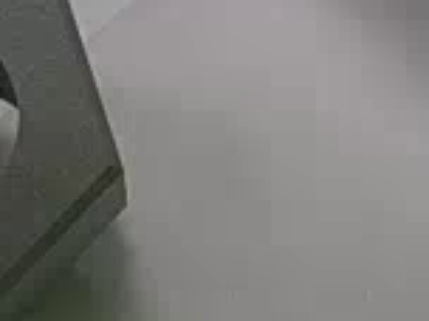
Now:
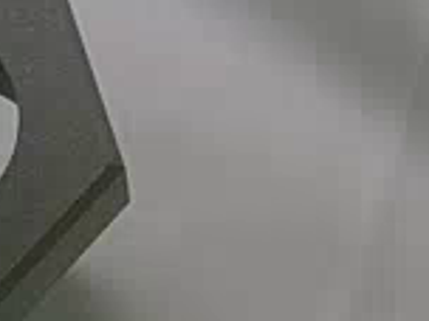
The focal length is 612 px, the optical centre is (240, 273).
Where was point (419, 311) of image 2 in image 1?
out of view
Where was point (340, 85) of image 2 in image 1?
out of view
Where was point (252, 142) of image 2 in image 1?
out of view
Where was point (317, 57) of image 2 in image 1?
out of view
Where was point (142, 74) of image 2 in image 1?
[308, 164]
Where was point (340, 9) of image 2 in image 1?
out of view
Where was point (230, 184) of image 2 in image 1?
[420, 314]
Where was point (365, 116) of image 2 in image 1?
out of view
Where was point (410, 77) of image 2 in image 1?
out of view
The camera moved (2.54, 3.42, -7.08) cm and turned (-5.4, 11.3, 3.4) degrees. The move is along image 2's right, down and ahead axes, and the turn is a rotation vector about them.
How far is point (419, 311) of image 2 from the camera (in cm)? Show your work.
In image 1: out of view, so can't triangulate
Depth by eye ~ 31.2 cm
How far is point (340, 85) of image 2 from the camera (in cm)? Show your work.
In image 1: out of view, so can't triangulate
Depth by eye ~ 35.1 cm
